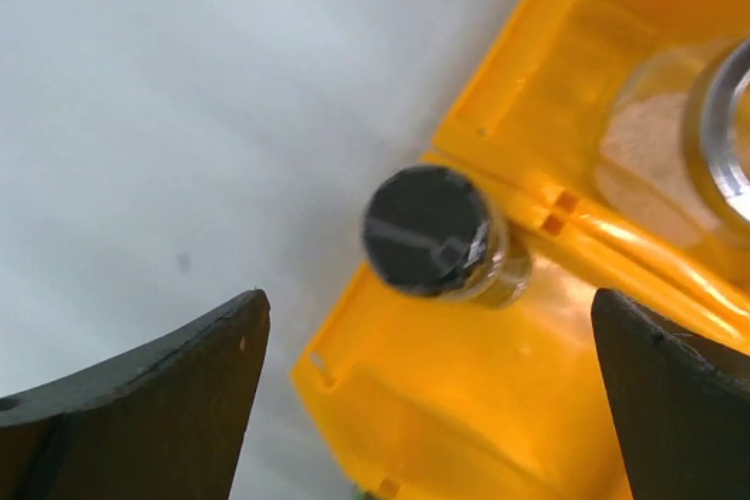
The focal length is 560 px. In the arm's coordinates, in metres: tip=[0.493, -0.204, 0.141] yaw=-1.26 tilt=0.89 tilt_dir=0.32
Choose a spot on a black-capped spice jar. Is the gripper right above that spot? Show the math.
Black-capped spice jar: at (429, 230)
Going straight down, the gripper lands at: (431, 299)
Error right in the image ≈ -0.001 m
Error up in the image ≈ 0.021 m
Image right, in the arm's axes = (cos(yaw), sin(yaw)) = (cos(-1.26), sin(-1.26)) = (0.306, -0.952)
Image up, in the arm's axes = (-sin(yaw), cos(yaw)) = (0.952, 0.306)
Move = error right · image right + error up · image up = -0.001 · (0.306, -0.952) + 0.021 · (0.952, 0.306) = (0.020, 0.007) m
Goal = tip + move = (0.493, -0.204) + (0.020, 0.007) = (0.513, -0.197) m
Distance to move = √(0.020² + 0.007²) = 0.021 m
Lined up (within 0.02 m)? 0.021 ≥ 0.02, so no
